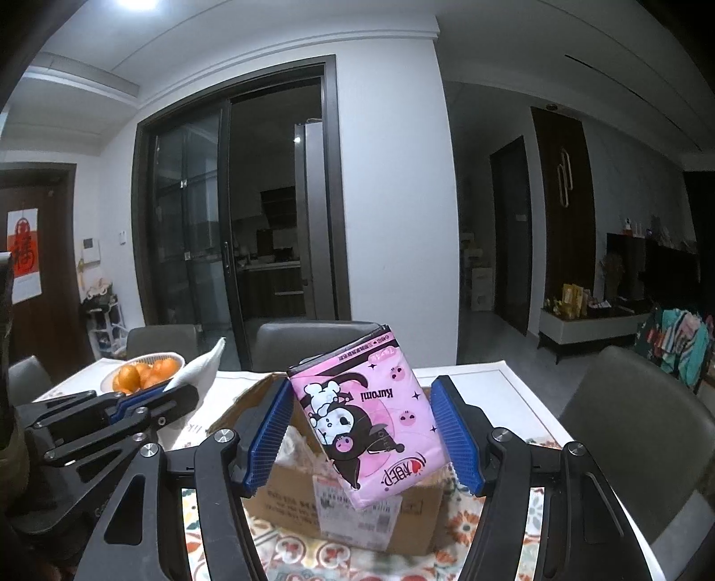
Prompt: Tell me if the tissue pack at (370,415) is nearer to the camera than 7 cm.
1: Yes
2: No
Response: 2: No

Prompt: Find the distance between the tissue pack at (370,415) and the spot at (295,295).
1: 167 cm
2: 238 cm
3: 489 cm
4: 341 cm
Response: 4: 341 cm

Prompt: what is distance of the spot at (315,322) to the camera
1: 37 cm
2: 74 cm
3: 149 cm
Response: 2: 74 cm

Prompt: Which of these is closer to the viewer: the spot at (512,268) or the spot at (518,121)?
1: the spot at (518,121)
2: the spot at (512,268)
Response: 1: the spot at (518,121)

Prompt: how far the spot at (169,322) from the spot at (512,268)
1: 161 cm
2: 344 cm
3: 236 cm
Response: 2: 344 cm

